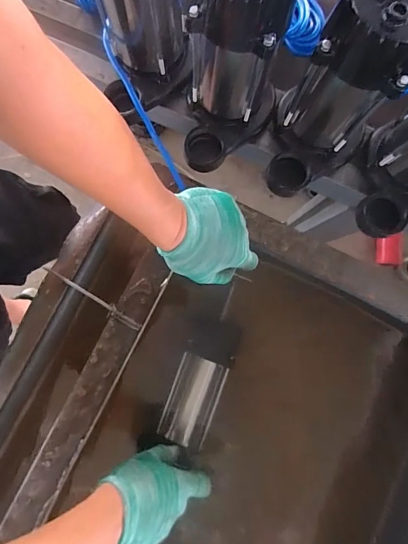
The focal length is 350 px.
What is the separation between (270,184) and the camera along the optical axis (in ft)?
1.519

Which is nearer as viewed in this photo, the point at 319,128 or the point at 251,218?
the point at 319,128

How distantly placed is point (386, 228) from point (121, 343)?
366mm

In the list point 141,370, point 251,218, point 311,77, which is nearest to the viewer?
point 311,77

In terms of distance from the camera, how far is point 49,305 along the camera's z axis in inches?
18.39

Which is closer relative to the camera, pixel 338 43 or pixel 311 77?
pixel 338 43

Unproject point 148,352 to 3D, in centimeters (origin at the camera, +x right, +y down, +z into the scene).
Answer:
(-10.0, 13.7, 64.7)

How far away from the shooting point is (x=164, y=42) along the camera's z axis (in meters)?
0.432

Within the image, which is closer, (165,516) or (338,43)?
(338,43)

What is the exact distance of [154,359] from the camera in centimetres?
64.9

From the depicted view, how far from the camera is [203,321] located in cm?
63.9

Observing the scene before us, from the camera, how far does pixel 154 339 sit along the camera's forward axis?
64.3 cm

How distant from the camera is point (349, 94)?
1.277 feet

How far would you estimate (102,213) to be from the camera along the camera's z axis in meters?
0.475

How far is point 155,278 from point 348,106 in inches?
12.58

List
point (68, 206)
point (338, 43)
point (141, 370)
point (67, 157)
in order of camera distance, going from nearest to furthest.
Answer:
point (67, 157), point (338, 43), point (141, 370), point (68, 206)

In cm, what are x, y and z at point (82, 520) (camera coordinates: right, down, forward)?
(-12.2, 24.3, 38.5)

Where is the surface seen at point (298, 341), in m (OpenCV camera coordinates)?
(0.157, 0.110, 0.613)

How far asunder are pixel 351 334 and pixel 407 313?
116 millimetres

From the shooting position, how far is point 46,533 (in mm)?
361

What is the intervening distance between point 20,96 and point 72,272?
30.5 centimetres

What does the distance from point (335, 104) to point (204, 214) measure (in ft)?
0.681

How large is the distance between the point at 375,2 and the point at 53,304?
0.469 m
